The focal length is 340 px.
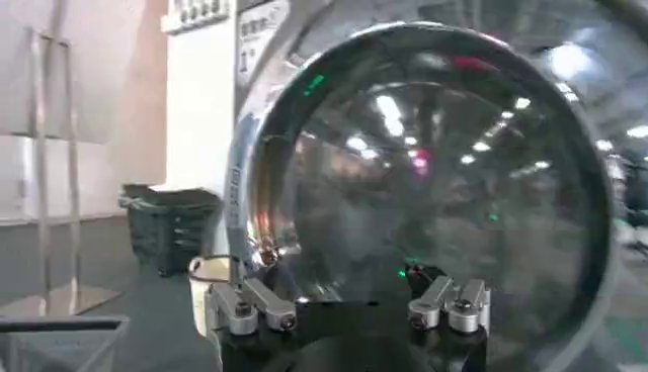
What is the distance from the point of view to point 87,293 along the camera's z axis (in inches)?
56.91

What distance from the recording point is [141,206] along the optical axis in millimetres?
1610

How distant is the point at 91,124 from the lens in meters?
1.421

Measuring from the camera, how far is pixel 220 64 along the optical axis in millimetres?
1780

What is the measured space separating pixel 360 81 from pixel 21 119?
1374mm

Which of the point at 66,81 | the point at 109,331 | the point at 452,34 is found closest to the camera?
the point at 452,34

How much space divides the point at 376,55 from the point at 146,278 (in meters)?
1.709

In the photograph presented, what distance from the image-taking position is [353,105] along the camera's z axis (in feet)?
1.520

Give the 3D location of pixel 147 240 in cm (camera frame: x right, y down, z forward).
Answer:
(-90.3, 23.7, 166.5)

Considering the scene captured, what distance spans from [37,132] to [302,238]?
124.8 cm

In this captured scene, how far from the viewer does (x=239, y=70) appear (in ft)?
1.866

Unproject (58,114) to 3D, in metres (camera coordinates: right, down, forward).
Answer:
(-1.044, -0.301, 1.282)

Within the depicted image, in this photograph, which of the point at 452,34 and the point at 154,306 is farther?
the point at 154,306

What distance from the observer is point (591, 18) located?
30.9 cm

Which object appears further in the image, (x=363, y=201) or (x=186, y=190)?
(x=186, y=190)

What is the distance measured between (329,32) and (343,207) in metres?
0.240

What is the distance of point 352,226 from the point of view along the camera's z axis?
50.4 cm

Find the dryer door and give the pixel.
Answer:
[426,171]
